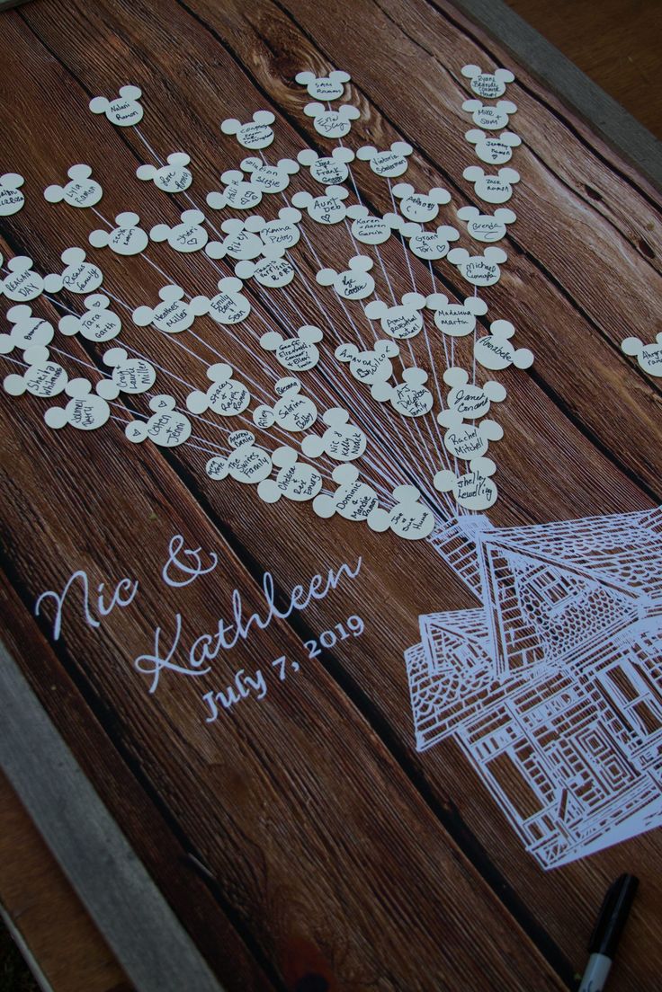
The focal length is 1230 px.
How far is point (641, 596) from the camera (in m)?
0.615
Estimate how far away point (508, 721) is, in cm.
58.3
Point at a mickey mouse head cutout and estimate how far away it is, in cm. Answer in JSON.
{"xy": [171, 312], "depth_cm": 67.3}
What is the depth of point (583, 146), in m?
0.756
